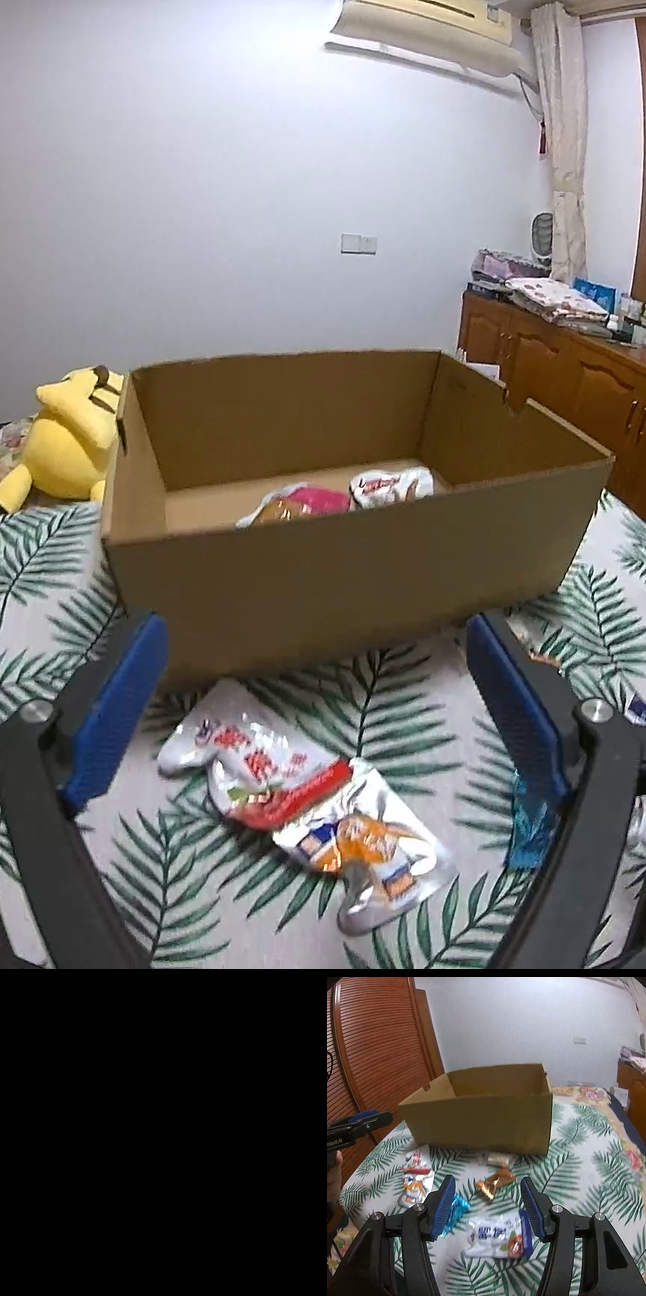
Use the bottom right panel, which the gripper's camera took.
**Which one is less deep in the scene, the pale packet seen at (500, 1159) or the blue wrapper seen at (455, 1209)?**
the blue wrapper

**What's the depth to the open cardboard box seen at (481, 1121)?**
25.6 centimeters

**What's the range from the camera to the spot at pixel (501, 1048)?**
176.6 centimeters

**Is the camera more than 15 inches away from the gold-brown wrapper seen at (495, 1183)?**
no

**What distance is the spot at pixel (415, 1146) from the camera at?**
36.7 centimeters

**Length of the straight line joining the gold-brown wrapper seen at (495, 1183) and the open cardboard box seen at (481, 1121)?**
10.4 centimeters

